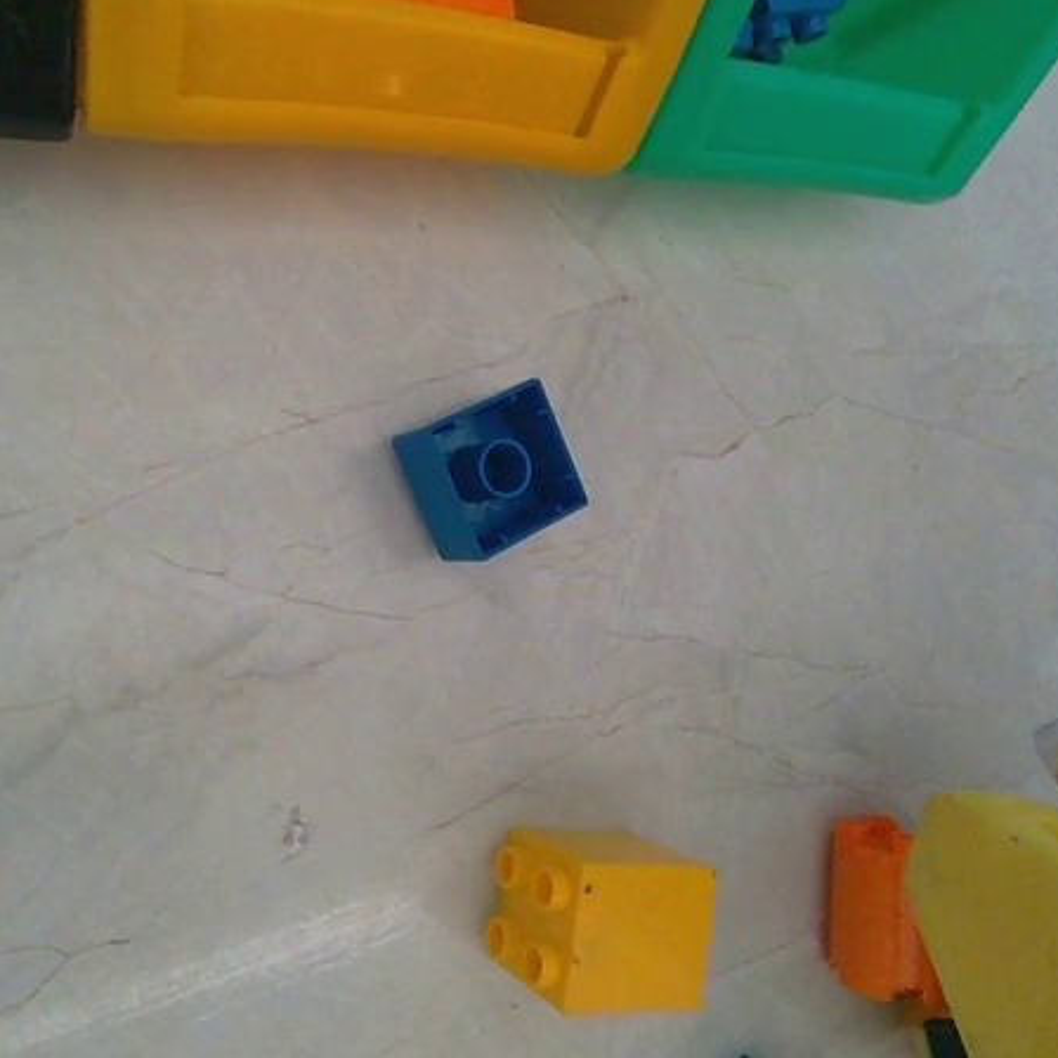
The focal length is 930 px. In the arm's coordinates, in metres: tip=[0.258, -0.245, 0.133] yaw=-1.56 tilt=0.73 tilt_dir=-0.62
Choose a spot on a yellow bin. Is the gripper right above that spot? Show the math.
Yellow bin: pixel (197, 55)
Spot straight below the gripper: (183, 721)
Gap right in the picture ≈ -0.011 m
Gap up in the picture ≈ 0.119 m
Picture right, in the arm's axes = (cos(yaw), sin(yaw)) = (cos(-1.56), sin(-1.56)) = (0.011, -1.000)
Picture up, in the arm's axes = (-sin(yaw), cos(yaw)) = (1.000, 0.011)
Move = gap right × picture right + gap up × picture up = -0.011 × (0.011, -1.000) + 0.119 × (1.000, 0.011) = (0.119, 0.012) m
New position = tip + move = (0.258, -0.245) + (0.119, 0.012) = (0.377, -0.233) m
Length of the move = √(0.119² + 0.012²) = 0.120 m
Lined up (within 0.02 m)? 0.120 ≥ 0.02, so no
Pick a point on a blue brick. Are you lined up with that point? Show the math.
Blue brick: pixel (490, 473)
Spot straight below the gripper: (183, 721)
Gap right in the picture ≈ 0.065 m
Gap up in the picture ≈ 0.053 m
Picture right, in the arm's axes = (cos(yaw), sin(yaw)) = (cos(-1.56), sin(-1.56)) = (0.011, -1.000)
Picture up, in the arm's axes = (-sin(yaw), cos(yaw)) = (1.000, 0.011)
Move = gap right × picture right + gap up × picture up = 0.065 × (0.011, -1.000) + 0.053 × (1.000, 0.011) = (0.054, -0.064) m
New position = tip + move = (0.258, -0.245) + (0.054, -0.064) = (0.312, -0.309) m
Length of the move = √(0.054² + (-0.064)²) = 0.084 m
Lined up (within 0.02 m)? 0.084 ≥ 0.02, so no
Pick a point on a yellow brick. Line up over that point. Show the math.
Yellow brick: pixel (601, 926)
Spot straight below the gripper: (183, 721)
Gap right in the picture ≈ 0.083 m
Gap up in the picture ≈ -0.046 m
Picture right, in the arm's axes = (cos(yaw), sin(yaw)) = (cos(-1.56), sin(-1.56)) = (0.011, -1.000)
Picture up, in the arm's axes = (-sin(yaw), cos(yaw)) = (1.000, 0.011)
Move = gap right × picture right + gap up × picture up = 0.083 × (0.011, -1.000) + (-0.046) × (1.000, 0.011) = (-0.045, -0.084) m
New position = tip + move = (0.258, -0.245) + (-0.045, -0.084) = (0.213, -0.329) m
Length of the move = √((-0.045)² + (-0.084)²) = 0.095 m
Lined up to begin with (within 0.02 m)? 0.095 ≥ 0.02, so no
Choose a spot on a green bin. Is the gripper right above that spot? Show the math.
Green bin: pixel (889, 107)
Spot straight below the gripper: (183, 721)
Gap right in the picture ≈ 0.164 m
Gap up in the picture ≈ 0.149 m
Picture right, in the arm's axes = (cos(yaw), sin(yaw)) = (cos(-1.56), sin(-1.56)) = (0.011, -1.000)
Picture up, in the arm's axes = (-sin(yaw), cos(yaw)) = (1.000, 0.011)
Move = gap right × picture right + gap up × picture up = 0.164 × (0.011, -1.000) + 0.149 × (1.000, 0.011) = (0.151, -0.162) m
New position = tip + move = (0.258, -0.245) + (0.151, -0.162) = (0.409, -0.407) m
Length of the move = √(0.151² + (-0.162)²) = 0.221 m
Lined up (within 0.02 m)? 0.221 ≥ 0.02, so no
